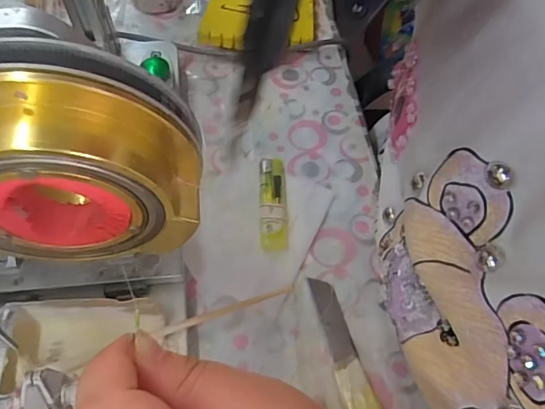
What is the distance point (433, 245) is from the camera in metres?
0.258

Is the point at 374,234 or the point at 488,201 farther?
the point at 374,234

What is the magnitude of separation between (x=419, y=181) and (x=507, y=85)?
6.6 cm

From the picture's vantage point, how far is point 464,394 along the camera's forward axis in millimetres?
241

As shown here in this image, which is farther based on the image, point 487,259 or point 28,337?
point 28,337

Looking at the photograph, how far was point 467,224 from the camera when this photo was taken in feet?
0.807

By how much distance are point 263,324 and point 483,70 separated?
209 mm

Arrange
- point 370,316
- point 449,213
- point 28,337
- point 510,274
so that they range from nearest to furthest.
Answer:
point 510,274 → point 449,213 → point 28,337 → point 370,316

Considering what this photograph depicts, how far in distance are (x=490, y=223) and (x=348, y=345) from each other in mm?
132

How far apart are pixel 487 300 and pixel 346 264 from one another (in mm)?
140

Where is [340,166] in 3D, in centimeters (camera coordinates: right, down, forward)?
(5.7, -3.2, 39.8)

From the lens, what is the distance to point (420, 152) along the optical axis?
26.3 cm

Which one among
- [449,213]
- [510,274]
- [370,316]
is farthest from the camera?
[370,316]

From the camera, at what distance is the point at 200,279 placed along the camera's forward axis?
1.129 feet

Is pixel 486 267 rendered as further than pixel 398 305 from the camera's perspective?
No

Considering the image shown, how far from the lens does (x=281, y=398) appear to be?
0.157m

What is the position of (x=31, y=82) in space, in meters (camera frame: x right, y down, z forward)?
(-0.084, -0.042, 0.164)

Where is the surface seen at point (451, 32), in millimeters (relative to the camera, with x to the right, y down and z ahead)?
(93, -89, 246)

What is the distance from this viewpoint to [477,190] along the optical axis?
0.775ft

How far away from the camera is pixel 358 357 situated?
319 mm

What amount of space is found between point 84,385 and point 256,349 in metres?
0.194

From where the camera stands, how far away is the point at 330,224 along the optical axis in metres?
0.370

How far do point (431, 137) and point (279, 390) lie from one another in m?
0.160
